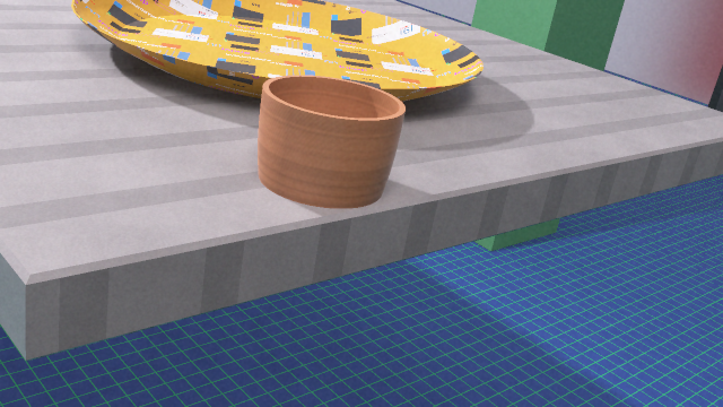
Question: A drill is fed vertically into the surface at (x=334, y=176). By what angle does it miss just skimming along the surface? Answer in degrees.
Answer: 5

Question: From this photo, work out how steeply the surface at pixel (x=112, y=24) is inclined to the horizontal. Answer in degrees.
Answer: 28

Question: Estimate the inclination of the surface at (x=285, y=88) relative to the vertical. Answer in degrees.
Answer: 0

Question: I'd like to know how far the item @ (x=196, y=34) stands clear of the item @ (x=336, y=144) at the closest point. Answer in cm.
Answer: 4.3

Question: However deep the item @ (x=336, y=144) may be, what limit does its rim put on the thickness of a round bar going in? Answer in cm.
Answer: 5.3

